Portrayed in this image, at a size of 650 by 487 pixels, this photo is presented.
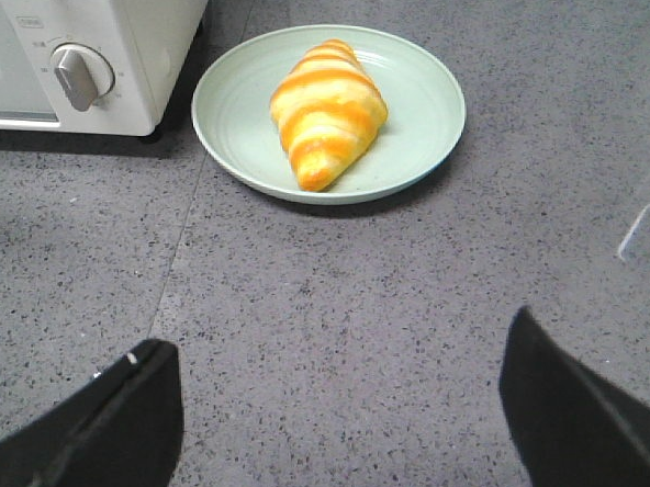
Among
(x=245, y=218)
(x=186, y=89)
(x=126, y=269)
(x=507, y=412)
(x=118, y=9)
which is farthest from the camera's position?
(x=186, y=89)

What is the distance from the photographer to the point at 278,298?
320mm

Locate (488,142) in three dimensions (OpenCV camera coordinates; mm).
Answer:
(123, -76, 405)

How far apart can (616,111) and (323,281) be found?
0.929 feet

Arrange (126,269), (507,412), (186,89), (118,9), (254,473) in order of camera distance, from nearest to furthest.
(507,412) → (254,473) → (118,9) → (126,269) → (186,89)

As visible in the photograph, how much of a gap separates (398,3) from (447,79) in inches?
6.56

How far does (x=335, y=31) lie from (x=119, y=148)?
0.201 metres

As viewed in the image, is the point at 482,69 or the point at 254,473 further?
the point at 482,69

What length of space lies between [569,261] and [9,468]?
0.329 meters

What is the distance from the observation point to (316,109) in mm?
358

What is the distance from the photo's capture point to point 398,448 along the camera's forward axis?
0.879 ft

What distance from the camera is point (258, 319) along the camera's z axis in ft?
1.020

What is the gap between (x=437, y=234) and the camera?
1.147ft

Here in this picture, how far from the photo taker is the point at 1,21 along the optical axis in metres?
0.303

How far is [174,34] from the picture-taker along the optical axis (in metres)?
0.384

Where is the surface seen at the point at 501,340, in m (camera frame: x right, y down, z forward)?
(0.098, 0.054, 0.304)

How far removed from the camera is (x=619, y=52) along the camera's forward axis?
47.8cm

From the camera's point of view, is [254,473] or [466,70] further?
[466,70]

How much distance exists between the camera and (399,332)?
30.6cm

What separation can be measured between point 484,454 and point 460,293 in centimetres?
9.1

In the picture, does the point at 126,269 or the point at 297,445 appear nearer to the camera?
the point at 297,445

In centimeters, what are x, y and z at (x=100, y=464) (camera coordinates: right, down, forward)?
(-3.3, 3.3, 8.2)
